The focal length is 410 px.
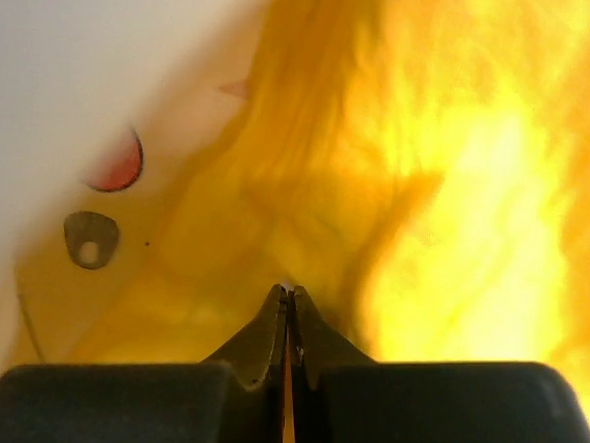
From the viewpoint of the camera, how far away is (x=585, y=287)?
0.426ft

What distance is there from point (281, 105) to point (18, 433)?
0.133m

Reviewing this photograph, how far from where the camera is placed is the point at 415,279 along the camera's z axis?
0.438ft

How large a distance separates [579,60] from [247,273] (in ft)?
0.437

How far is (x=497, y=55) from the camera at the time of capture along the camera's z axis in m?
0.138

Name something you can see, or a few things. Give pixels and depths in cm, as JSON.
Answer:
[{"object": "bright yellow thin fabric pillowcase", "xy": [401, 185], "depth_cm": 13.8}]

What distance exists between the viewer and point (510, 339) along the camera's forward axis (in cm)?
13.2

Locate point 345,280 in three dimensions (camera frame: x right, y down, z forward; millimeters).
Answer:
(17, 19, 134)

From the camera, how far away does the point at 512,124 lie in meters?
0.140

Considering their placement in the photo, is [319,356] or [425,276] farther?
[425,276]

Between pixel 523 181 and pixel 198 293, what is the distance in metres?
0.120

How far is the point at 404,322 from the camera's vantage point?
13.1 centimetres

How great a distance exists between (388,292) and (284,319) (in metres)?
0.041

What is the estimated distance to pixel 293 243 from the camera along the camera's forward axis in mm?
142

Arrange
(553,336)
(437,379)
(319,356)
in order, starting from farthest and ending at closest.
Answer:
1. (553,336)
2. (319,356)
3. (437,379)

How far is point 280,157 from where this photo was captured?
145 mm

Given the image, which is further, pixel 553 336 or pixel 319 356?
pixel 553 336

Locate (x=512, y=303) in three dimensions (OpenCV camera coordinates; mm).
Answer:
(72, 27, 134)
